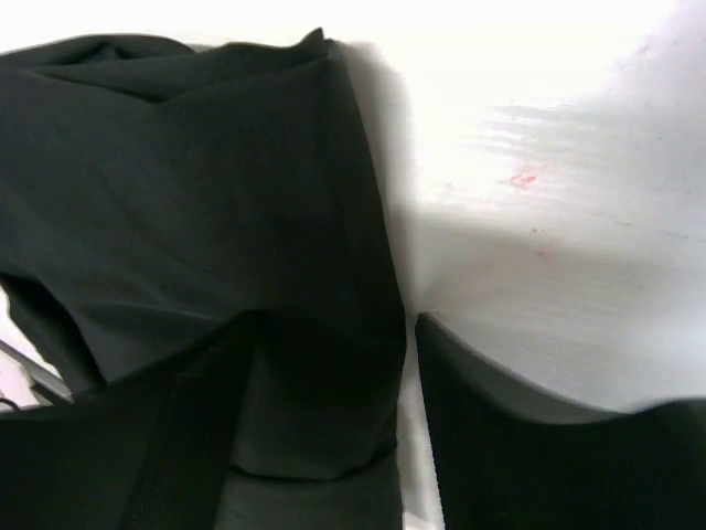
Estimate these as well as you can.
Operator: How far laterally do the gripper fingers have to travel to be aligned with the fabric at <184, 190>, in centimetres? Roughly is fine.
Robot: left 4 cm
